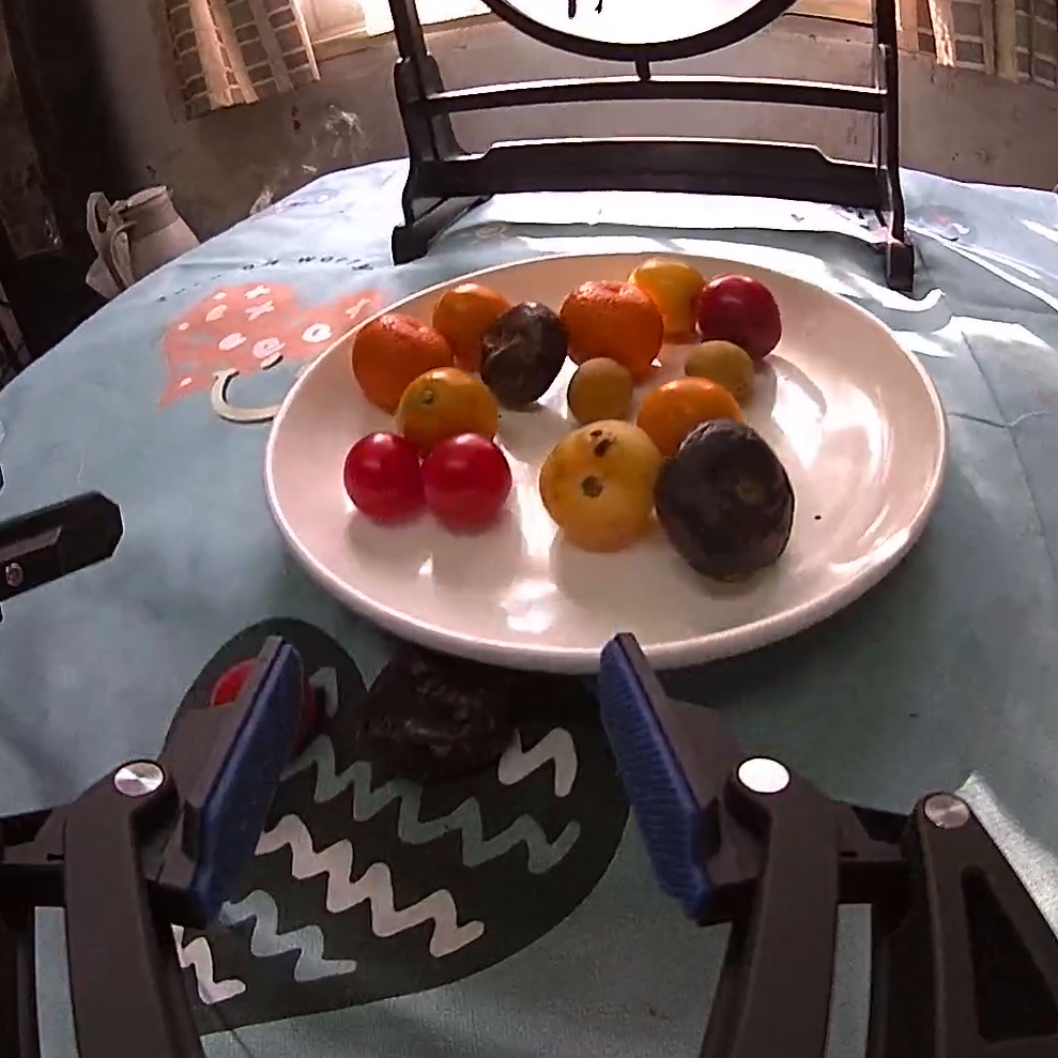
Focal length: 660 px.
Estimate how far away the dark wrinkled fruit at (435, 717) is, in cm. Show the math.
Physical size ≈ 4.0 cm
Opposite edges: (364, 700), (509, 736)
Apparent size = √((509 − 364)² + (736 − 700)²) = 149 px
Distance = focal length × physical size ÷ apparent size = 660 × 4.0 ÷ 149 = 17.7 cm
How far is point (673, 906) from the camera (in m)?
0.126
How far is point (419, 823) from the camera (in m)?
0.159
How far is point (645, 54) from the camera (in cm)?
35.8
